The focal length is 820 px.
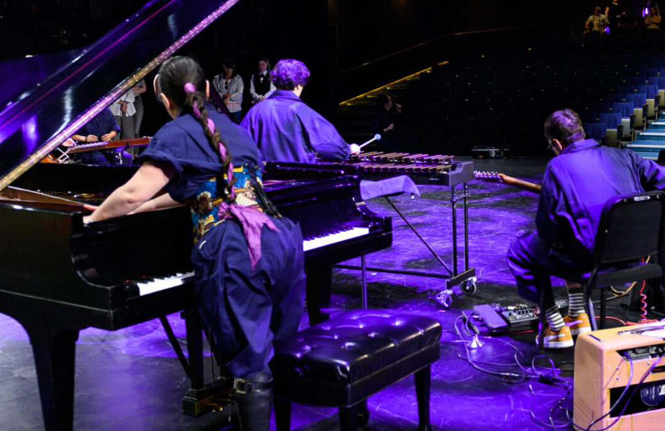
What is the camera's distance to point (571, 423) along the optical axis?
3.01m

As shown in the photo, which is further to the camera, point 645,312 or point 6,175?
point 645,312

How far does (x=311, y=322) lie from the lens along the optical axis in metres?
3.59

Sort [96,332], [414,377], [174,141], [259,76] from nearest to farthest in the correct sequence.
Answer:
[174,141] < [414,377] < [96,332] < [259,76]

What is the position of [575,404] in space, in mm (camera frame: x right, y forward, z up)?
(878, 2941, -684)

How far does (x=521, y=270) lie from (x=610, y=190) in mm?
582

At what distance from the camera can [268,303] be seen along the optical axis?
2589mm

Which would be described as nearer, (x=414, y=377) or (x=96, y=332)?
(x=414, y=377)

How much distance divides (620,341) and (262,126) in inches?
90.8

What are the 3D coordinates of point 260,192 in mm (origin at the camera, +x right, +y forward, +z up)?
(-225, 2628, 73)

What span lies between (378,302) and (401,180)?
0.86 meters

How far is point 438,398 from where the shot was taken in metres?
3.34

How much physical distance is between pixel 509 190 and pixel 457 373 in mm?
5321

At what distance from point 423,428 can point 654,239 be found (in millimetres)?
1337

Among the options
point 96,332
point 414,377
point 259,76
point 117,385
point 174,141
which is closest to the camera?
point 174,141

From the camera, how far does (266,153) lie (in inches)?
173

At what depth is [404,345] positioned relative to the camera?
2693 millimetres

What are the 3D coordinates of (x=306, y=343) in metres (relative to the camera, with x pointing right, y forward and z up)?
(-0.08, 2.67, -0.41)

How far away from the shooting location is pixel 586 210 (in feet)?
11.1

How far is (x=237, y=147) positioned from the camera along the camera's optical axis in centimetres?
261

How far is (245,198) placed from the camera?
8.45 feet

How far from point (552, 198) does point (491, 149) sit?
824 centimetres

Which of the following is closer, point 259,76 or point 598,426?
point 598,426
